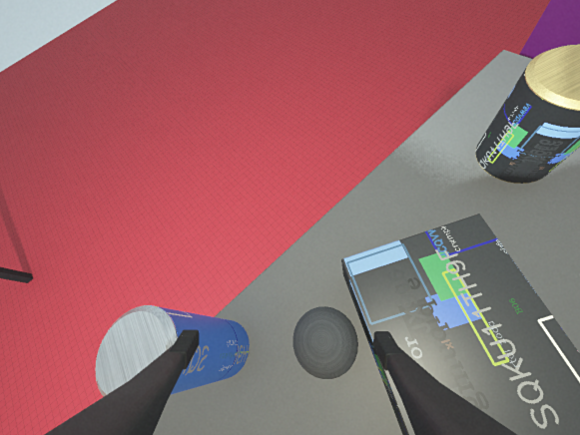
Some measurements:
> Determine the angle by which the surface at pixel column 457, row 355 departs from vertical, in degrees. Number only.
90
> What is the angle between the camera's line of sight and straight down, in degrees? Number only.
28
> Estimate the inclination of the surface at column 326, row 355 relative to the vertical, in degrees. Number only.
67
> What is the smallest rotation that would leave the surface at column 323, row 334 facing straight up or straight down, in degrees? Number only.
10
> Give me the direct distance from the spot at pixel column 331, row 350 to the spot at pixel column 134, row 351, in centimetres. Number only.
13
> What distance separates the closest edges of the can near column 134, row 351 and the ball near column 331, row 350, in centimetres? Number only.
5
